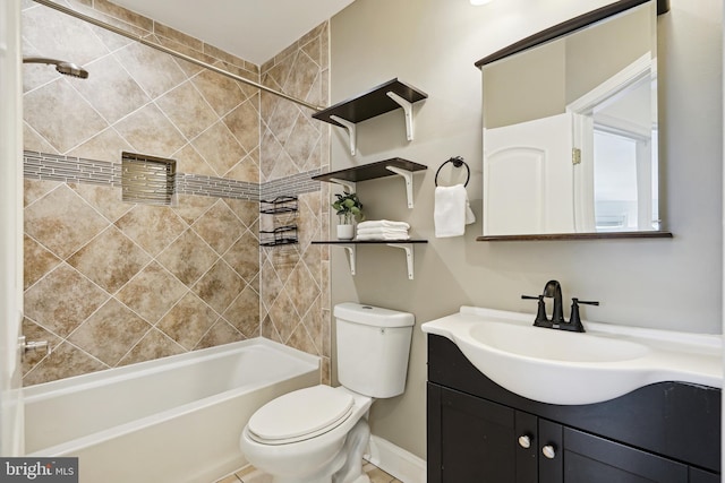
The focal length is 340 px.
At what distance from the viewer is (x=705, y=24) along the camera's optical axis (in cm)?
105

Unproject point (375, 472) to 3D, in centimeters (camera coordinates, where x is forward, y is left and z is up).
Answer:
(185, -7, -125)

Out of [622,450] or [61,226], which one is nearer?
[622,450]

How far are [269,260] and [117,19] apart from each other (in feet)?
5.93

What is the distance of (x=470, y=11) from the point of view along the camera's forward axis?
1.56 meters

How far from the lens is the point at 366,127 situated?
2.03 meters

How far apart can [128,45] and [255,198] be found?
1237 mm

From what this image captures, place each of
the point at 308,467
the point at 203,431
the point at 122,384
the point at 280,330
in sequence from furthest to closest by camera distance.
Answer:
the point at 280,330 → the point at 122,384 → the point at 203,431 → the point at 308,467

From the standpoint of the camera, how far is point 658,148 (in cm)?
109

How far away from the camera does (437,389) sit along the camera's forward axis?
1.30 meters

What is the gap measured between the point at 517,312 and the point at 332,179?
1.22 m

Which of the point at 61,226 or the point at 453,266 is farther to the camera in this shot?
the point at 61,226

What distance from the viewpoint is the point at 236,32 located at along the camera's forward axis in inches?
93.4

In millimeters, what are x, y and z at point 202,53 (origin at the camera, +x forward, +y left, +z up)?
(2492, 1168, 1371)

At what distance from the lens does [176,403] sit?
7.38 feet

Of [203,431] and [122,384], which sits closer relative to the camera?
[203,431]

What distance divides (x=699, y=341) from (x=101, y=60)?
10.2 feet

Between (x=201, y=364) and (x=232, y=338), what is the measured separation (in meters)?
0.30

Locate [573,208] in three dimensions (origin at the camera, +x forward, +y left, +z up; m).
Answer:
(1.25, -0.77, 0.12)

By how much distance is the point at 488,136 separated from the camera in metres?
1.46

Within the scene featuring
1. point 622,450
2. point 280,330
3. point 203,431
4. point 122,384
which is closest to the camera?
point 622,450

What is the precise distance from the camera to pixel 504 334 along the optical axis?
4.27 feet

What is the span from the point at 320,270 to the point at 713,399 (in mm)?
1867
